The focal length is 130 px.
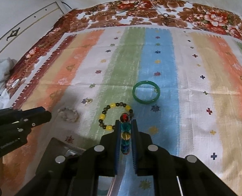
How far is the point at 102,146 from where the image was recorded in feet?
0.26

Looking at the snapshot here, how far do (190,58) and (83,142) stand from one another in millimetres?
427

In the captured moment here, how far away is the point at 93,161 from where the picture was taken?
63 mm

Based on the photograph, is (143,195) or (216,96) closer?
(143,195)

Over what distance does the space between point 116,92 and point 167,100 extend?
140mm

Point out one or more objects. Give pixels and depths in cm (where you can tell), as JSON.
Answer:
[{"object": "multicoloured bead bracelet", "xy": [125, 135]}, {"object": "box", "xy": [49, 148], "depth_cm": 20.7}]

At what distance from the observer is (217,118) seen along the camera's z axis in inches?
9.48

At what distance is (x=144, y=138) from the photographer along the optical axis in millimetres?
89

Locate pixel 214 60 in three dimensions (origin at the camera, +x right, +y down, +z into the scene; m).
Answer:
(0.346, -0.137, 0.355)

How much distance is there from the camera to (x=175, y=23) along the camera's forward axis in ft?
1.90

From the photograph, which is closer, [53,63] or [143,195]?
[143,195]

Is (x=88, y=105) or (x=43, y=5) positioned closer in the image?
(x=88, y=105)

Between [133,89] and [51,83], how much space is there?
0.31 m

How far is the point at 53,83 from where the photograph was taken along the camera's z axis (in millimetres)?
423

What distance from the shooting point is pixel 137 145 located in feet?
0.26

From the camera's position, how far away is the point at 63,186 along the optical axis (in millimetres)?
50

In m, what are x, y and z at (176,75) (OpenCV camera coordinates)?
(0.164, -0.064, 0.342)

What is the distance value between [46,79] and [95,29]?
16.28 inches
